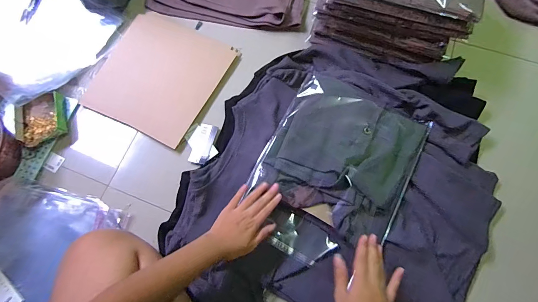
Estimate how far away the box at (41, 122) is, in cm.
63.7
